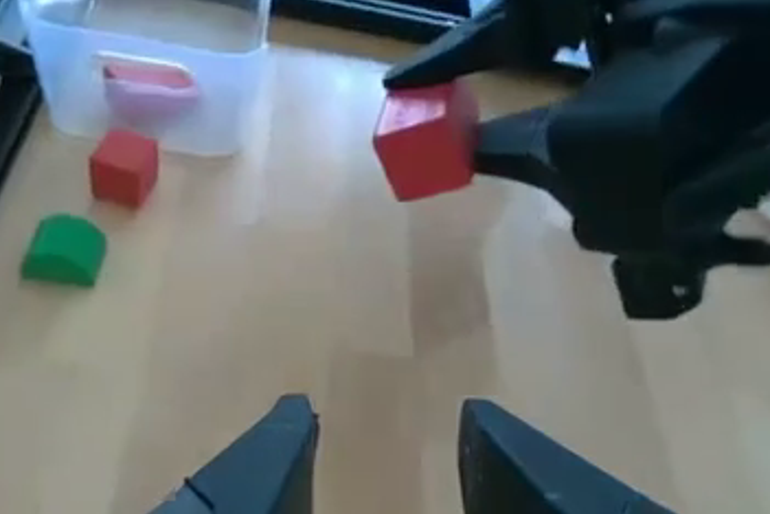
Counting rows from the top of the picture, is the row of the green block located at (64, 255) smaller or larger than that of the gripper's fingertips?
smaller
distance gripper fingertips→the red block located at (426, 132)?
0.17 m
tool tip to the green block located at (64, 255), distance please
0.30 m
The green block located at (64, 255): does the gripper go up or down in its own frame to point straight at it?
down
